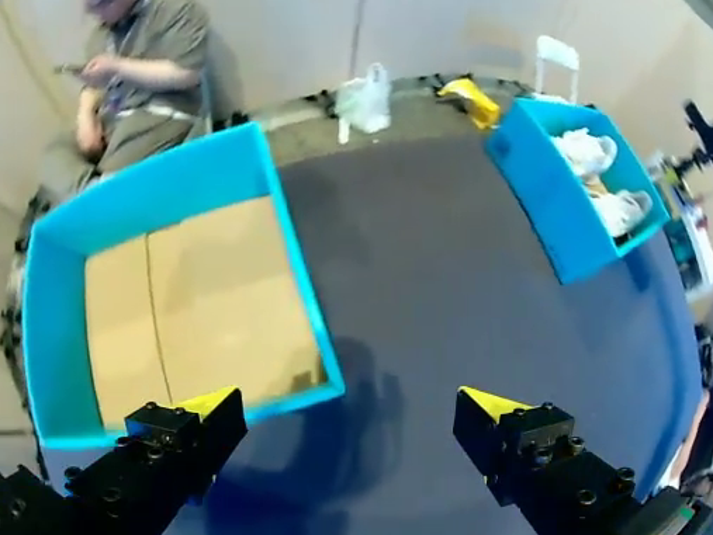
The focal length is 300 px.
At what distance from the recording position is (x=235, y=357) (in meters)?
0.335

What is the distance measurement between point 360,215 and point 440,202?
0.134 metres

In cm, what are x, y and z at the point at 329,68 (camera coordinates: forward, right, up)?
(133.1, -13.7, 107.3)

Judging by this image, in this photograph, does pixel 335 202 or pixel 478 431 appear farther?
pixel 335 202

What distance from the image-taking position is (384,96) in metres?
1.420

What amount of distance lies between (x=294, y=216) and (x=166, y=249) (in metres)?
0.199

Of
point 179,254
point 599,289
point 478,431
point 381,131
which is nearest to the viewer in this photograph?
point 478,431

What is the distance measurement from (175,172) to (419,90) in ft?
6.284

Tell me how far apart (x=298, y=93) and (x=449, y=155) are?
1.291 m

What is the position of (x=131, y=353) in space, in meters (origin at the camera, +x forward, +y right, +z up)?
(0.314, -0.313, -0.116)

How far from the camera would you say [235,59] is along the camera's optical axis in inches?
40.89

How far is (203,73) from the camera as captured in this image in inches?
28.58

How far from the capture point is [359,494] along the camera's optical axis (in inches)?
11.54

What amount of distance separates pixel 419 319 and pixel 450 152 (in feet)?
1.044

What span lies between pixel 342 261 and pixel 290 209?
0.364 feet

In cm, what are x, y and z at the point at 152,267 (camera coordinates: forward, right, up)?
(35.9, -29.5, 0.3)

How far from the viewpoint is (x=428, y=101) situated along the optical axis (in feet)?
5.585

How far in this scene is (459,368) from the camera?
36.5 centimetres

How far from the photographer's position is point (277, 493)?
0.283 metres

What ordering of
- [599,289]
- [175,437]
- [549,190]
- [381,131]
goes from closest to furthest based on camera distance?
[175,437]
[549,190]
[599,289]
[381,131]

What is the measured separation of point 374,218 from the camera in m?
0.430

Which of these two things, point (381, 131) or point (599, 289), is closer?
point (599, 289)

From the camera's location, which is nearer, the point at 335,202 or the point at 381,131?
the point at 335,202
